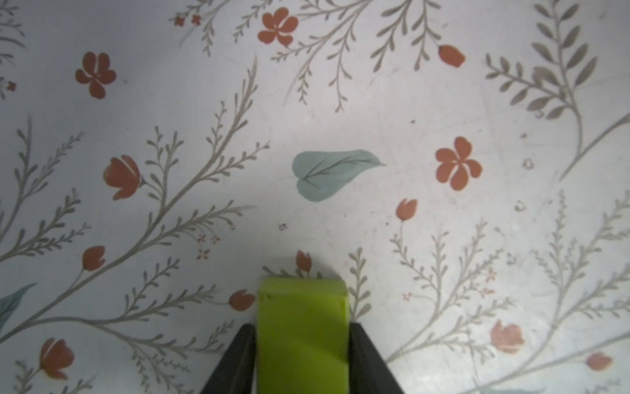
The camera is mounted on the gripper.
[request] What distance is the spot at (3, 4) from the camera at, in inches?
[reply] 3.7 inches
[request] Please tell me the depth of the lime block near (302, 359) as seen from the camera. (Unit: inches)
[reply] 3.4 inches
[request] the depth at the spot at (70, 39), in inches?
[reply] 3.8 inches
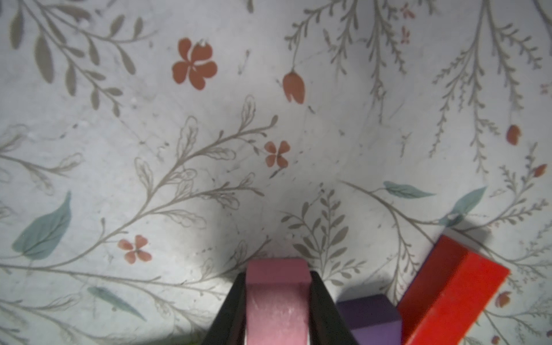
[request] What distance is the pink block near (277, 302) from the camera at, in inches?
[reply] 3.2 inches
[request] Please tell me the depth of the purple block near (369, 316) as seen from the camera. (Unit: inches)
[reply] 3.8 inches
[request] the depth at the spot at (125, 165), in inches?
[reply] 3.1 inches
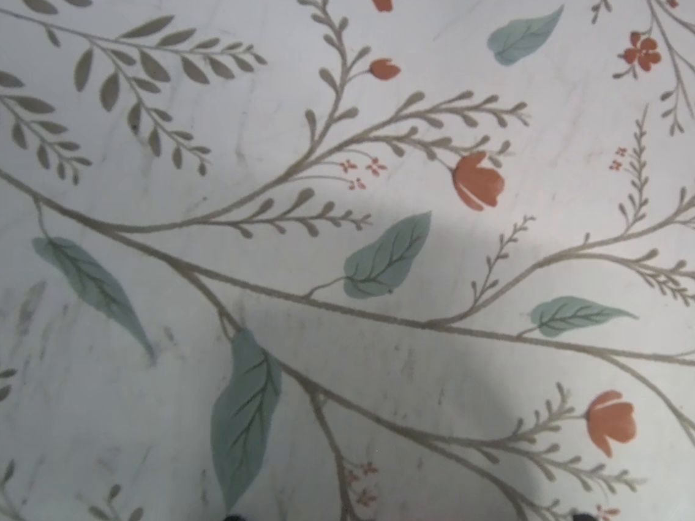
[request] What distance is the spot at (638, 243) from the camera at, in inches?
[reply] 4.5 inches
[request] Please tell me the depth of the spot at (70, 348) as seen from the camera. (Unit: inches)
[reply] 4.3 inches
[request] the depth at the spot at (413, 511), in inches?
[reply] 3.8 inches
